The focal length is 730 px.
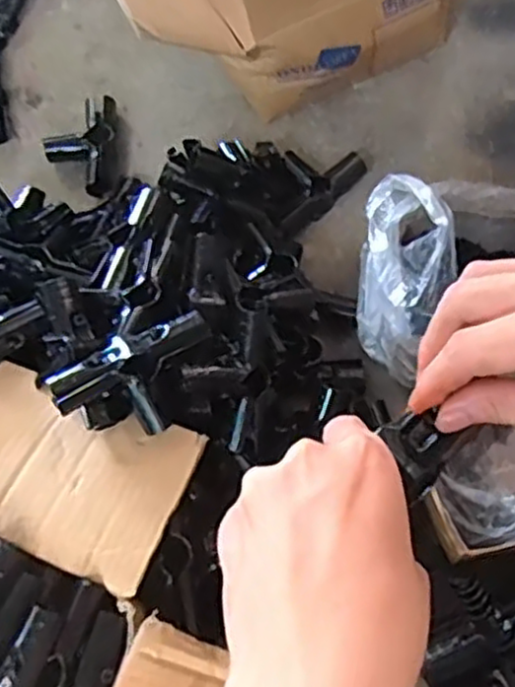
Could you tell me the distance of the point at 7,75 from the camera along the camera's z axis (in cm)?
98.6

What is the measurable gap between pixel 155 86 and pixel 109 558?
61.9 cm

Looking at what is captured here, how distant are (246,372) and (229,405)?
0.04 m

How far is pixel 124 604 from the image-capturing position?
0.58 m

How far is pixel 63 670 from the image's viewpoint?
558mm

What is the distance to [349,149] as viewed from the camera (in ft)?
2.94

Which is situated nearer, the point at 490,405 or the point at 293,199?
the point at 490,405

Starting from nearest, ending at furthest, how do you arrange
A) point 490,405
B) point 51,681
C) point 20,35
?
1. point 490,405
2. point 51,681
3. point 20,35

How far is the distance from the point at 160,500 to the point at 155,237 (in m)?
0.25

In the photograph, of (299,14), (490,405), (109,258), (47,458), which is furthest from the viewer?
(299,14)

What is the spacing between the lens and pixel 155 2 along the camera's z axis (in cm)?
75.3

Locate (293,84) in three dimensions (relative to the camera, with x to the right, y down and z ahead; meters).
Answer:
(0.045, -0.321, 0.881)

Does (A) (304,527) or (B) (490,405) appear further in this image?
(B) (490,405)

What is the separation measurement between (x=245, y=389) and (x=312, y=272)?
246 millimetres

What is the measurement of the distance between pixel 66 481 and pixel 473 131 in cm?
63.3

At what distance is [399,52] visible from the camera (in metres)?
0.90

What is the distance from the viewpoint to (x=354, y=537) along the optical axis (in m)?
0.26

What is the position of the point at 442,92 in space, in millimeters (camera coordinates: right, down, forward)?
(239, -326, 903)

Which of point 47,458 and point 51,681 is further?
point 47,458

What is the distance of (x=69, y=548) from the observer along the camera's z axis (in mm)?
602

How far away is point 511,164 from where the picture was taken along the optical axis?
2.858 feet

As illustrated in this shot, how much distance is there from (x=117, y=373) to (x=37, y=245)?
0.21 metres

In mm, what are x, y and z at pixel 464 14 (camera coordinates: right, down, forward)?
(286, -458, 956)
